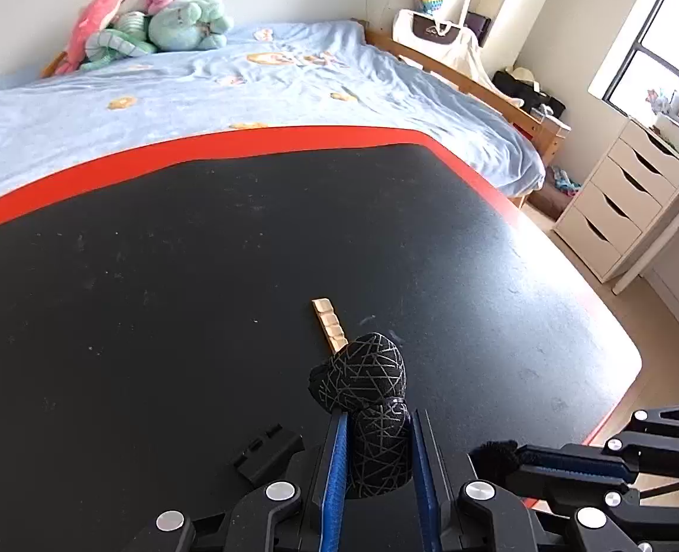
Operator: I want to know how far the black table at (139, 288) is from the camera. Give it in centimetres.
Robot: 26.0
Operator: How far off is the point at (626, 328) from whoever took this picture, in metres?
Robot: 1.137
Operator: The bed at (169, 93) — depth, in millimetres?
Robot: 704
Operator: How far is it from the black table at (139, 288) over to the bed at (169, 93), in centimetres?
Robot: 66.8
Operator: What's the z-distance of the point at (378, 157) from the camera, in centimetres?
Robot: 48.1
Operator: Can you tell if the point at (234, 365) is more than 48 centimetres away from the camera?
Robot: Nope.
